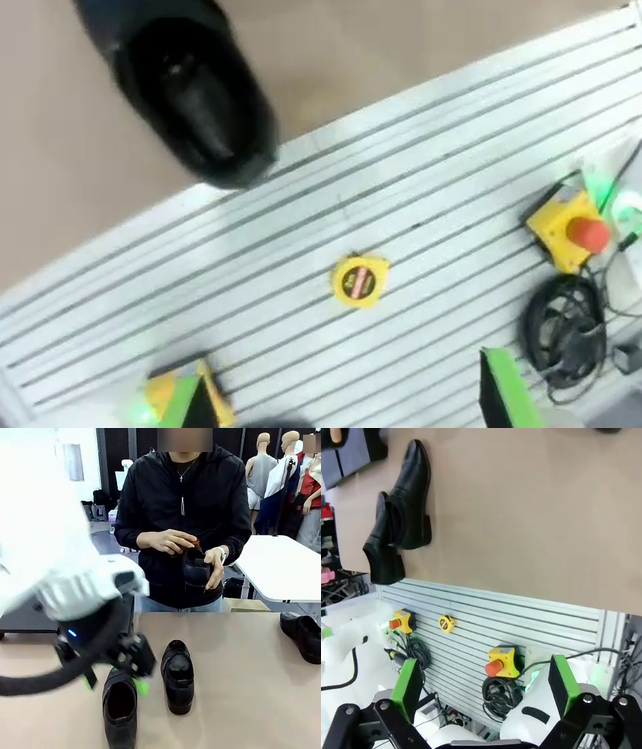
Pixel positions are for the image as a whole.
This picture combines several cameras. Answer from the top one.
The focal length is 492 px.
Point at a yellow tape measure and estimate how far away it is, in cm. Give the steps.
Pixel: (357, 282)
Edge pixels: (331, 271), (384, 285)
Apparent span = sqrt((384 - 331)^2 + (285 - 271)^2) = 55 px
Physical span ≈ 6.2 cm
Distance = focal length * physical span / apparent span = 492 * 6.2 / 55 = 55.5 cm
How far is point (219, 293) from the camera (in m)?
0.54
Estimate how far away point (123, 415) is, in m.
0.54
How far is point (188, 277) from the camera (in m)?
0.53
